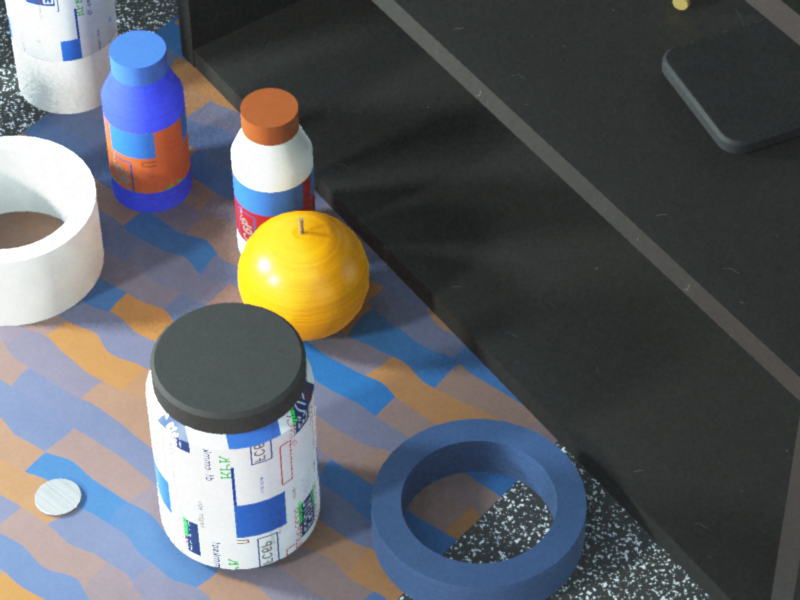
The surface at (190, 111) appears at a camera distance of 1.50 metres.
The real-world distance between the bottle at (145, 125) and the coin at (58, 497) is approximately 0.21 metres.
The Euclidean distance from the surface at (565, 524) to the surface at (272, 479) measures 0.15 metres.
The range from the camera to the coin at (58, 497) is 1.31 metres.
